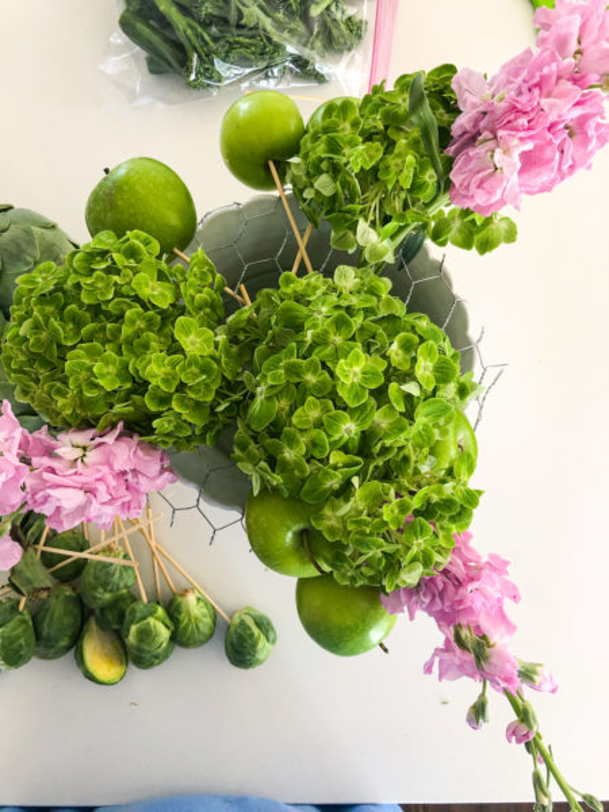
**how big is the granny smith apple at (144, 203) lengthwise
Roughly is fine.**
7 cm

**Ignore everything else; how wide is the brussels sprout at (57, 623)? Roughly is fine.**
4 cm

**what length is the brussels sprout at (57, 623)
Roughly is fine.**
6 cm

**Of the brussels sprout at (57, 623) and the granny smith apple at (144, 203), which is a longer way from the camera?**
the brussels sprout

